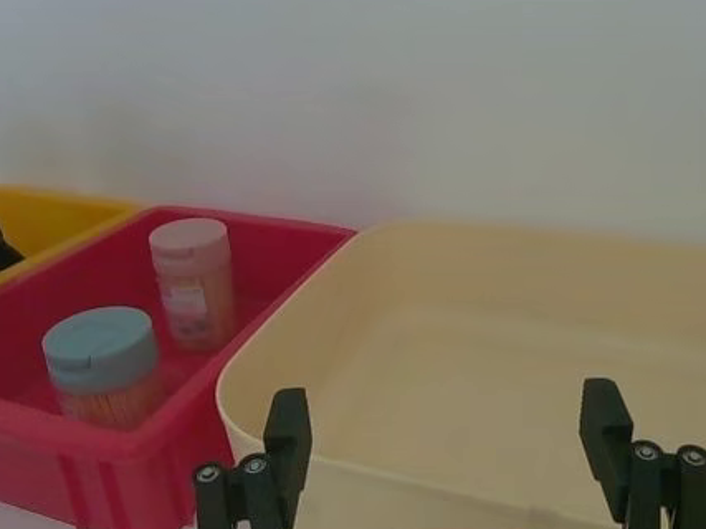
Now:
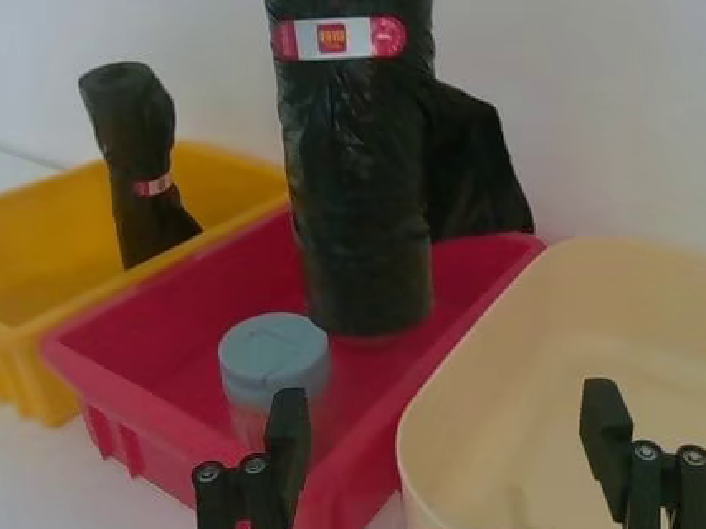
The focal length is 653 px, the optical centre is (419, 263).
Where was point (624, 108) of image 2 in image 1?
[407, 105]
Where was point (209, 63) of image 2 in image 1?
[22, 105]
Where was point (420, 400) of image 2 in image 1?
[239, 357]
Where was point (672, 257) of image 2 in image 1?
[466, 228]
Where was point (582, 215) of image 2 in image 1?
[390, 205]
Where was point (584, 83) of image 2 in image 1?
[371, 87]
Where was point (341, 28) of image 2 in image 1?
moved
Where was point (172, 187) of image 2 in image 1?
out of view
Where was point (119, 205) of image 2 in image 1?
out of view
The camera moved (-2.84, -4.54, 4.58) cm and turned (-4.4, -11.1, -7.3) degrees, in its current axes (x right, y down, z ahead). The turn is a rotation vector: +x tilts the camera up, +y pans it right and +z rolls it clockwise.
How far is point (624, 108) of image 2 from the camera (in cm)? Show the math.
Same point in image 1: (407, 105)
Lens distortion: small
With the camera's turn undone = (407, 105) rotated by (4.4, 11.1, 7.3) degrees = (560, 55)
Disparity in x = 560 - 624 = -64 px
Pixels from centre = 560 - 419 = 141 px
Depth = (focal length * move right - pixels from centre * move ahead) / disparity = (653 * (-2.84) - 141 * 4.58) / (-64) = (-1854.52 - 645.78) / (-64) = -2500.3 / (-64) = 39.1 cm
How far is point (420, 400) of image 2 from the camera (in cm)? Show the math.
Same point in image 1: (239, 357)
Lens distortion: small
With the camera's turn undone = (239, 357) rotated by (4.4, 11.1, 7.3) degrees = (363, 289)
Disparity in y = 289 - 400 = -111 px
Pixels from centre = 289 - 263 = 26 px
Depth = (focal length * move down - pixels from centre * move ahead) / disparity = (653 * (-4.54) - 26 * 4.58) / (-111) = (-2964.62 - 119.08) / (-111) = -3083.7 / (-111) = 27.8 cm
